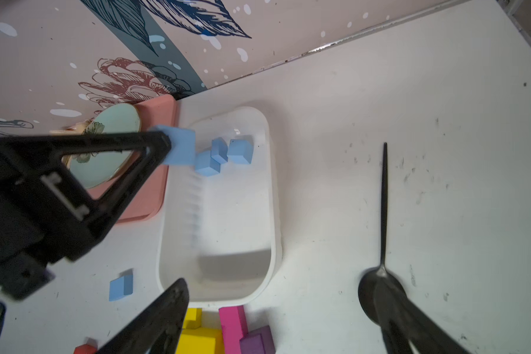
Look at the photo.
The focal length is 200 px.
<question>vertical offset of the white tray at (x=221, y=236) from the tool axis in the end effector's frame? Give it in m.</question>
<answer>down: 0.132</answer>
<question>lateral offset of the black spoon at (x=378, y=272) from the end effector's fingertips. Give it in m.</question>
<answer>right: 0.113</answer>
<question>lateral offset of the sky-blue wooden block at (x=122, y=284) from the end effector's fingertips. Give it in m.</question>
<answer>left: 0.260</answer>
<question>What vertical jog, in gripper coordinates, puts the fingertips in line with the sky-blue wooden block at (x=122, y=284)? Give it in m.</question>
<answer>down: 0.205</answer>
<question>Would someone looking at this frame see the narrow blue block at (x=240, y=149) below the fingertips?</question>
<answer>no</answer>
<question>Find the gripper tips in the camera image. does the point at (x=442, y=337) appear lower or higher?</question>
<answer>lower</answer>
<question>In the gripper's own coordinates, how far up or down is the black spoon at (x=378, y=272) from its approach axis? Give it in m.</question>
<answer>down: 0.112</answer>
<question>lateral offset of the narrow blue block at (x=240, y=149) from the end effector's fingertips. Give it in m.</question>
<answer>left: 0.067</answer>
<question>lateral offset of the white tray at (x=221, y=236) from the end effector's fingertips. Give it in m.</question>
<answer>left: 0.096</answer>
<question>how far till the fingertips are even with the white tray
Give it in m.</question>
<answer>0.175</answer>
